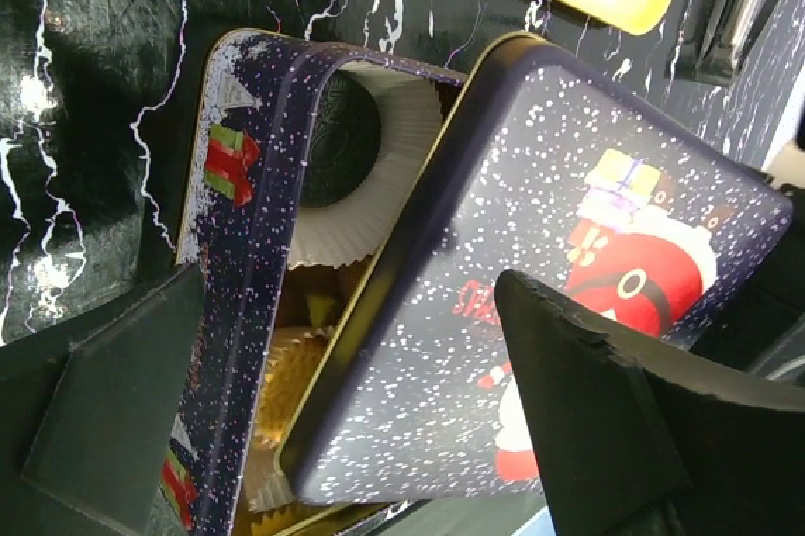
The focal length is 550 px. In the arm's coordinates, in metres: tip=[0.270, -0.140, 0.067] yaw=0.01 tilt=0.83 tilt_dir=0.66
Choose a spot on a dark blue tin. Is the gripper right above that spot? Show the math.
Dark blue tin: pixel (221, 289)
Going straight down, the gripper lands at: (286, 241)
Gap right in the image: about -0.024 m
Gap up in the image: about -0.007 m
Image right, in the arm's axes = (cos(yaw), sin(yaw)) = (cos(0.01), sin(0.01)) = (1.000, 0.010)
Image up, in the arm's axes = (-sin(yaw), cos(yaw)) = (-0.010, 1.000)
Move = gap right * image right + gap up * image up = -0.024 * (1.000, 0.010) + (-0.007) * (-0.010, 1.000) = (-0.024, -0.007) m
Target = tip + move = (0.270, -0.140) + (-0.024, -0.007) = (0.246, -0.147) m
Distance to move = sqrt((-0.024)^2 + (-0.007)^2) = 0.025 m
Lined up (within 0.02 m)? 0.025 >= 0.02, so no
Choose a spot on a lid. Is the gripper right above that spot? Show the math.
Lid: pixel (567, 234)
Going straight down, the gripper lands at: (286, 241)
Gap right in the image: about 0.073 m
Gap up in the image: about 0.000 m
Image right, in the arm's axes = (cos(yaw), sin(yaw)) = (cos(0.01), sin(0.01)) = (1.000, 0.010)
Image up, in the arm's axes = (-sin(yaw), cos(yaw)) = (-0.010, 1.000)
Move = gap right * image right + gap up * image up = 0.073 * (1.000, 0.010) + 0.000 * (-0.010, 1.000) = (0.073, 0.001) m
Target = tip + move = (0.270, -0.140) + (0.073, 0.001) = (0.343, -0.139) m
Distance to move = sqrt(0.073^2 + 0.001^2) = 0.073 m
Lined up (within 0.02 m)? 0.073 >= 0.02, so no
